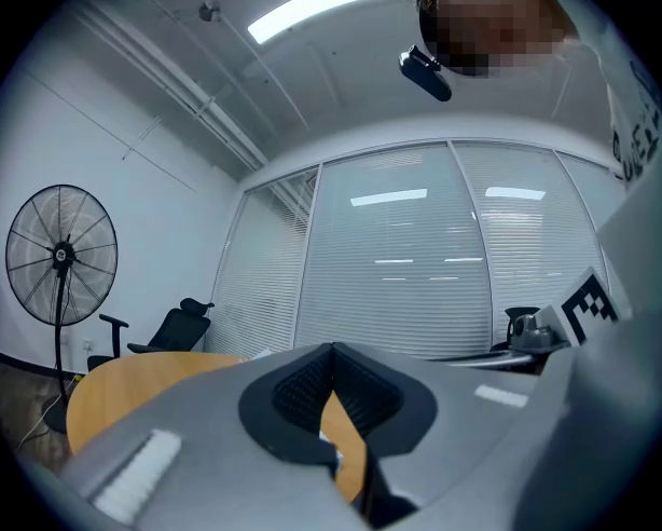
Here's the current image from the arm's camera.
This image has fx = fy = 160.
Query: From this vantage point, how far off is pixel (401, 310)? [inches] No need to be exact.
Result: 31 in.
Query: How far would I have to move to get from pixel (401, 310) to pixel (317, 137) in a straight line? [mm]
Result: 1970 mm.
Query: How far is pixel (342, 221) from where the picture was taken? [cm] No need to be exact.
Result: 110 cm.
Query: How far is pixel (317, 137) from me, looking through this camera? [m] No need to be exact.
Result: 1.60 m.
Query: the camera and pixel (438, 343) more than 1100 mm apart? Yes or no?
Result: No.
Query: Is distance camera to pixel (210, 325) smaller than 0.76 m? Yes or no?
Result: No.
